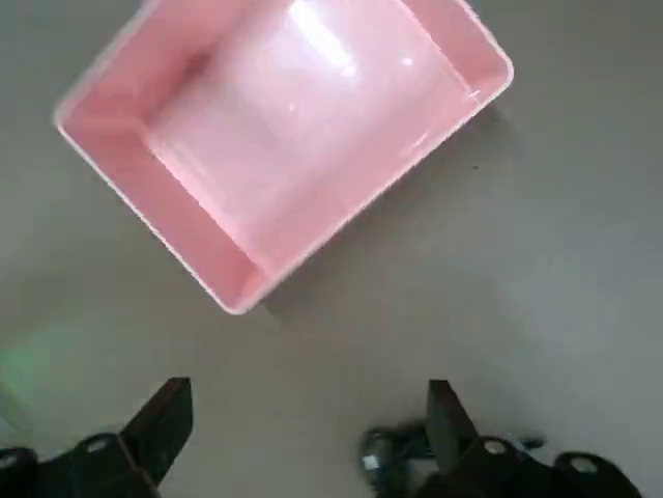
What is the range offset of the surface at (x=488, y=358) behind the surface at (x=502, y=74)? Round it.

14 cm

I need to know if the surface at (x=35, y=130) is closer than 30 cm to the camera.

No

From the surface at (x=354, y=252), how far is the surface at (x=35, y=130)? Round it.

39 cm

